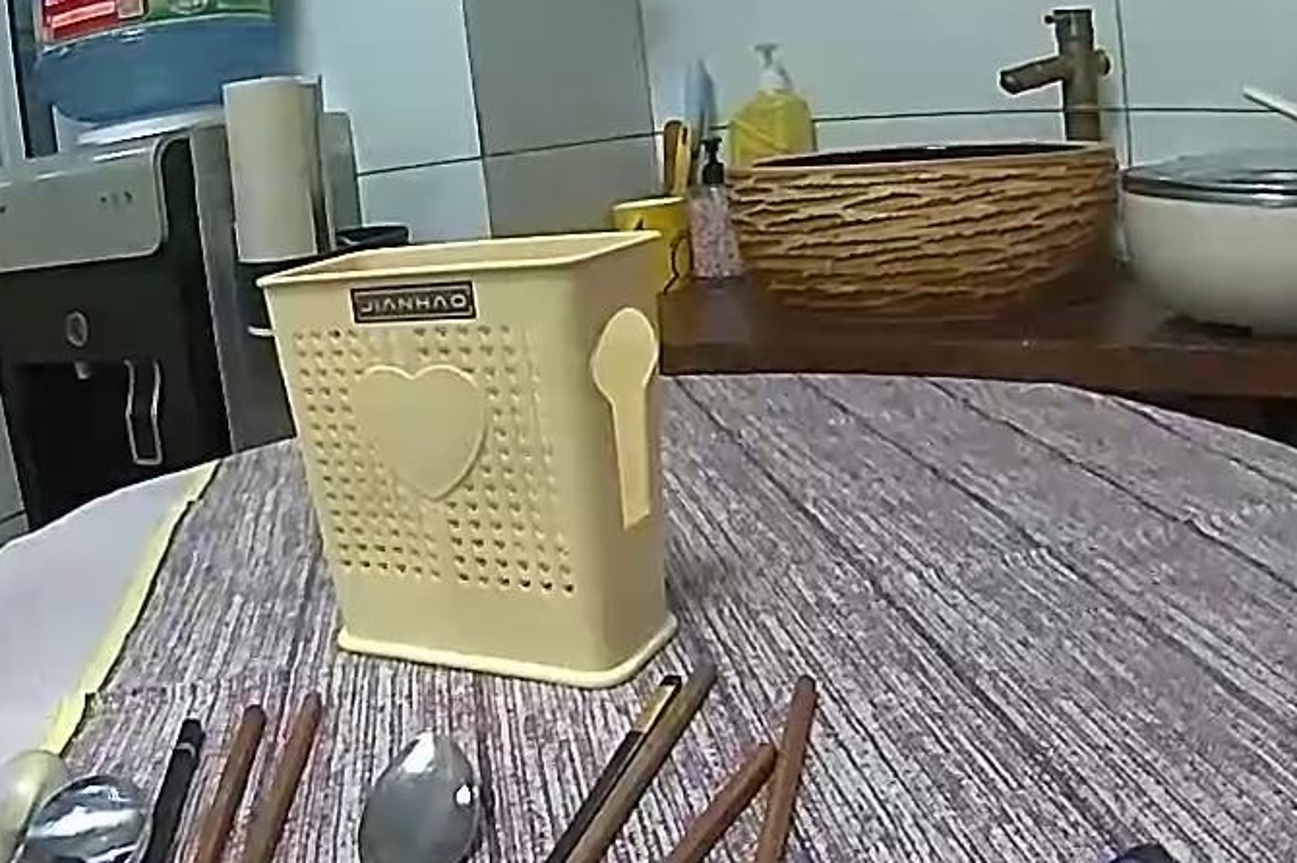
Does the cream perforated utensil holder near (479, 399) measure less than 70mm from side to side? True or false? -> false
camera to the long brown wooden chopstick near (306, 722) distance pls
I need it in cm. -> 41.5cm
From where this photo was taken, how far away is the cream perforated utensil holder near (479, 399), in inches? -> 16.0in
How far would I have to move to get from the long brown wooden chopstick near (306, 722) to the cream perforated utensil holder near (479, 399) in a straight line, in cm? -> 13.1cm
